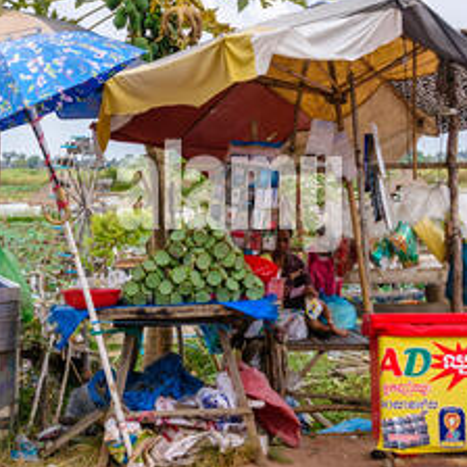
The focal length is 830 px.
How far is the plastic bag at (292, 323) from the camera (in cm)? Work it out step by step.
Endpoints: (276, 325), (307, 325)
True span ≈ 23.8 cm
Apparent span = 307 - 276 = 31 px
Depth = focal length * true span / apparent span = 830 * 23.8 / 31 = 637.2 cm
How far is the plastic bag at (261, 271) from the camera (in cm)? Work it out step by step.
Endpoints: (244, 255), (270, 282)
True span ≈ 28.4 cm
Apparent span = sqrt((270 - 244)^2 + (282 - 255)^2) = 37 px
Depth = focal length * true span / apparent span = 830 * 28.4 / 37 = 637.1 cm
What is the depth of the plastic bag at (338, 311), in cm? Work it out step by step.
Endpoints: (336, 295), (351, 331)
True span ≈ 30.8 cm
Apparent span = sqrt((351 - 336)^2 + (331 - 295)^2) = 39 px
Depth = focal length * true span / apparent span = 830 * 30.8 / 39 = 655.5 cm
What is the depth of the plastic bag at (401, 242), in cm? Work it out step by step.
Endpoints: (399, 222), (411, 266)
True span ≈ 37.5 cm
Apparent span = sqrt((411 - 399)^2 + (266 - 222)^2) = 46 px
Depth = focal length * true span / apparent span = 830 * 37.5 / 46 = 676.6 cm
